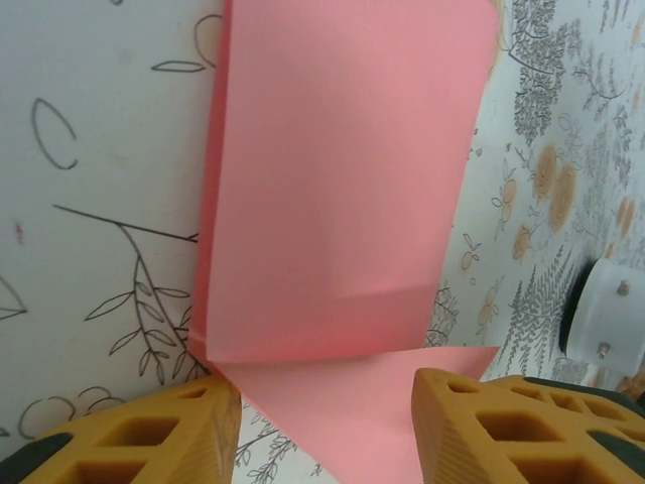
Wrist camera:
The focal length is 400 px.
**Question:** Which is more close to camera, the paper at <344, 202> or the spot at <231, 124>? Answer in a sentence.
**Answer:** Of the paper at <344, 202> and the spot at <231, 124>, the camera is closer to the spot at <231, 124>.

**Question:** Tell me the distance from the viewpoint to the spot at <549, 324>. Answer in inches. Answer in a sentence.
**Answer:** From the viewpoint of this photo, the spot at <549, 324> is 11.1 inches away.

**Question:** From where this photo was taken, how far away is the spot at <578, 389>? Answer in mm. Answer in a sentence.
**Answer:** Along the camera's viewing axis, the spot at <578, 389> is 137 millimeters out.

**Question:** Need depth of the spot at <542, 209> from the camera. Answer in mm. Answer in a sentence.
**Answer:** The estimated depth of the spot at <542, 209> from the camera is 217 millimeters.

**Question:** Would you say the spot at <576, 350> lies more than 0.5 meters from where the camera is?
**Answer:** No.

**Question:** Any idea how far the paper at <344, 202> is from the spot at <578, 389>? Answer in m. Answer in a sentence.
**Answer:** The distance separating the paper at <344, 202> and the spot at <578, 389> is roughly 0.109 meters.

